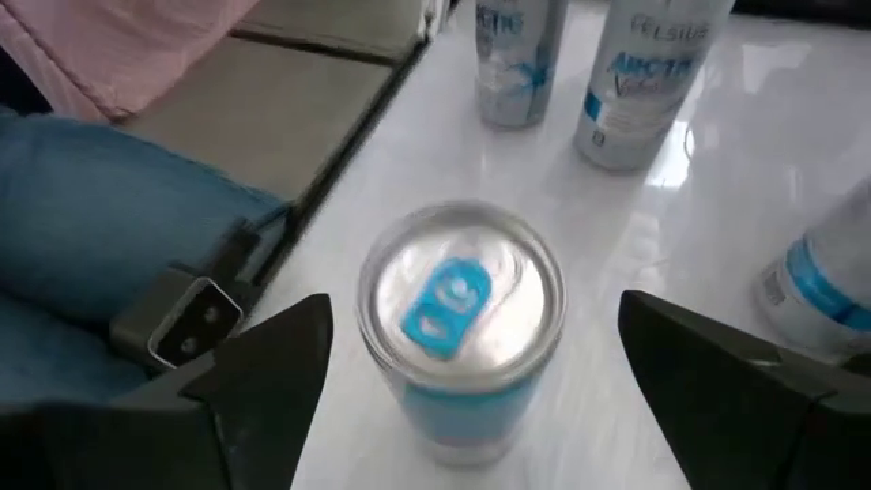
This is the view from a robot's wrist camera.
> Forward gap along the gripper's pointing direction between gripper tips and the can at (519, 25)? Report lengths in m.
0.196 m along the approach axis.
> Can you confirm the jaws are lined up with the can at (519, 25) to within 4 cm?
nope
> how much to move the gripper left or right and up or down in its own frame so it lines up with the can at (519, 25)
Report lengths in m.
The gripper should go 0.038 m right and 0.084 m up.
